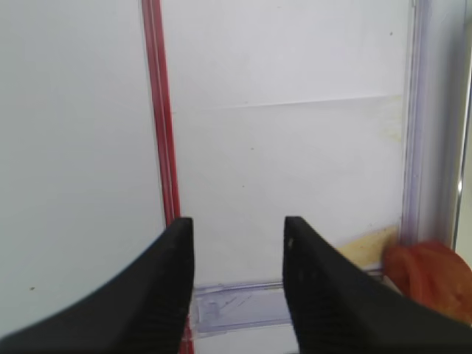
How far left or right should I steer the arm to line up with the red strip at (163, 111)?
4.6cm to the left
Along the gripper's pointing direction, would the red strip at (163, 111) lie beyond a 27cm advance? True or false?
false
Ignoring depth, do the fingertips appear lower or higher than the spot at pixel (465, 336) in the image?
higher
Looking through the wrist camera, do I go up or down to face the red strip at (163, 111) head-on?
up
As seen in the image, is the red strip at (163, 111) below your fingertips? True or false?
false
